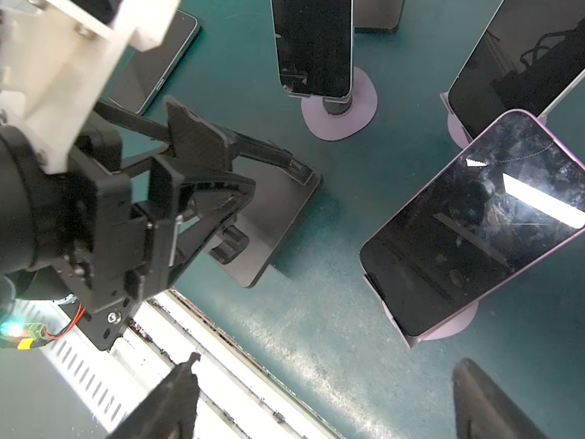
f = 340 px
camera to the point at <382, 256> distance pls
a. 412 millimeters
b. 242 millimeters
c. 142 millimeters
b
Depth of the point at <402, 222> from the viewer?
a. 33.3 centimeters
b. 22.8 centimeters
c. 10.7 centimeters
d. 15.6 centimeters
b
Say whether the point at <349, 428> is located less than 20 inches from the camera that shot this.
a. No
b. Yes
b
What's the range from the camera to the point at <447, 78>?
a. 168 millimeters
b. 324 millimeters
b
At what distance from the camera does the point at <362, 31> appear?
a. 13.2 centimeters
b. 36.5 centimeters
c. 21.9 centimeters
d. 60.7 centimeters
b
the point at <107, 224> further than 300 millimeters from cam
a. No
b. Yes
a
